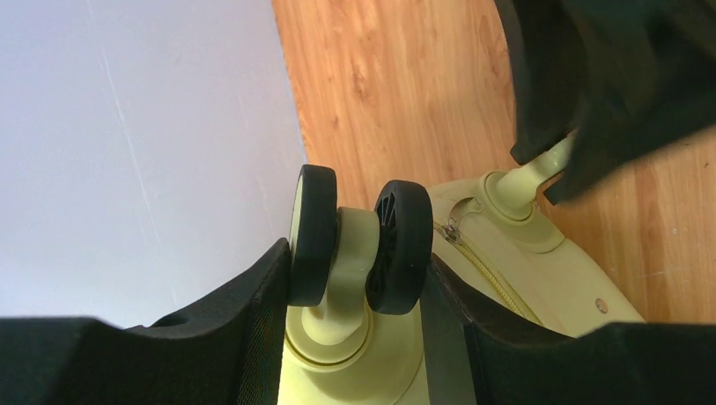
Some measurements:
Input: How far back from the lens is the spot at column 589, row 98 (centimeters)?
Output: About 12.6 centimeters.
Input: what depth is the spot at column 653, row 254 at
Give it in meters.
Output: Depth: 0.290 meters.
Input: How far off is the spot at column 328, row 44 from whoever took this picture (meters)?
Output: 0.501 meters or so.
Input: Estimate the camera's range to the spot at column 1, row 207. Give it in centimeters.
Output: 37.2 centimeters, roughly.
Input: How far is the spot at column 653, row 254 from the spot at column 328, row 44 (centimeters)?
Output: Approximately 42.5 centimeters.
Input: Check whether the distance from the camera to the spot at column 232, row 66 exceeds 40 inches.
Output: no
